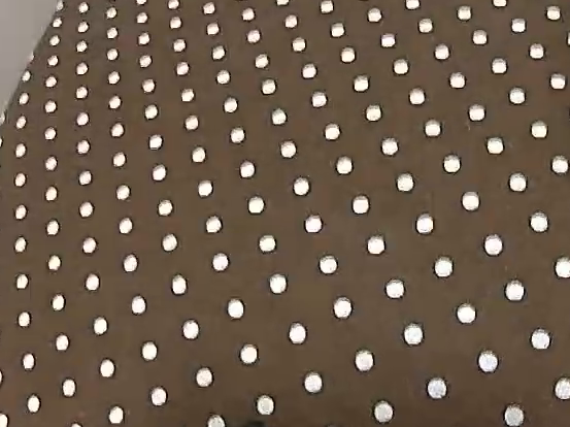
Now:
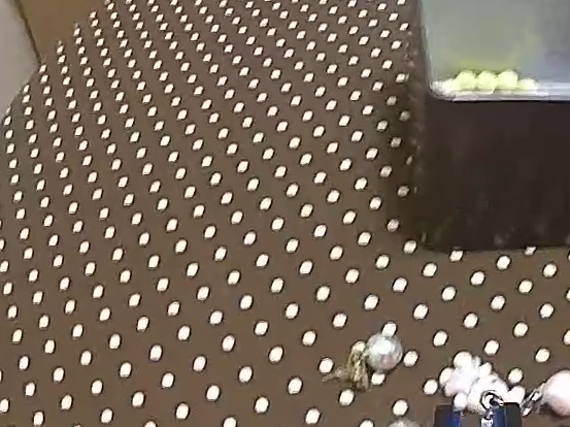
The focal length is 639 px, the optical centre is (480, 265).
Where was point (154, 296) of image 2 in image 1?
[243, 221]
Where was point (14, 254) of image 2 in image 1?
[68, 146]
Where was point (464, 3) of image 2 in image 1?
out of view
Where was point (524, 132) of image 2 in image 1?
out of view
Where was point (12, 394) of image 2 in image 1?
[41, 345]
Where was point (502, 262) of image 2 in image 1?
out of view
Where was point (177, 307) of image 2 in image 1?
[275, 241]
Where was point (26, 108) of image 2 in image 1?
out of view
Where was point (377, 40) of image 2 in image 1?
out of view
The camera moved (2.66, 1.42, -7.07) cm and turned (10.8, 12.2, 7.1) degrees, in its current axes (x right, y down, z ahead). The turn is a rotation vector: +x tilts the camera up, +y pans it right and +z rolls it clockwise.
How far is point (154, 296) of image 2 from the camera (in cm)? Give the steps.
Match in image 1: (243, 221)
Lens distortion: too large to triangulate
Depth ≈ 20.2 cm
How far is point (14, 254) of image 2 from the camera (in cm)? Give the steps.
Match in image 1: (68, 146)
Lens distortion: too large to triangulate
Depth ≈ 20.5 cm
